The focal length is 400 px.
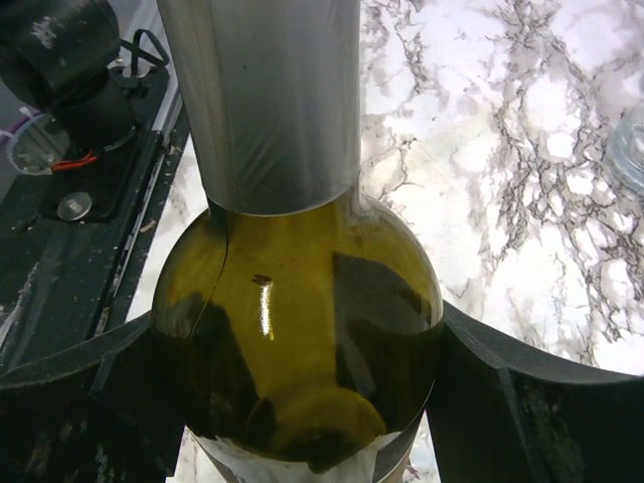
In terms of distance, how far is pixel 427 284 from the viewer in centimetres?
9.2

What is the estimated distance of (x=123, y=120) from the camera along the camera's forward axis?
36.7cm

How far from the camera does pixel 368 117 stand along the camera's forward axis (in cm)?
38.7

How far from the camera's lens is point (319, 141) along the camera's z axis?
61mm

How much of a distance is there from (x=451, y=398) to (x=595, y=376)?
0.043m

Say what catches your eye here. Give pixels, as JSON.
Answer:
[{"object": "green glass", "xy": [292, 332]}]

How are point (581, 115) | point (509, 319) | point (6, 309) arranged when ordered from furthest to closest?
point (581, 115), point (6, 309), point (509, 319)

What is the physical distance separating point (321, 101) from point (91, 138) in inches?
14.92

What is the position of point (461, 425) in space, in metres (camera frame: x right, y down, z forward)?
(0.032, 0.042, 0.092)

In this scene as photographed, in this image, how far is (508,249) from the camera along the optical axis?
30.9 centimetres

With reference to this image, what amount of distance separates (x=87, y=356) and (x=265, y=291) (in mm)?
44

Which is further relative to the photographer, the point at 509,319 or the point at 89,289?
the point at 89,289

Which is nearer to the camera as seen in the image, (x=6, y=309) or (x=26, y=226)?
(x=6, y=309)

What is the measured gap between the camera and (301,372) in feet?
0.240

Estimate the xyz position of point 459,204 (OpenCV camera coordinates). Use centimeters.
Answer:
(11.3, -3.3, 33.1)

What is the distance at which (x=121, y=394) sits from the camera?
8.3 centimetres

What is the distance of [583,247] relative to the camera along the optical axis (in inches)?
12.03

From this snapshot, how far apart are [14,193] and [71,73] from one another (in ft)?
0.482
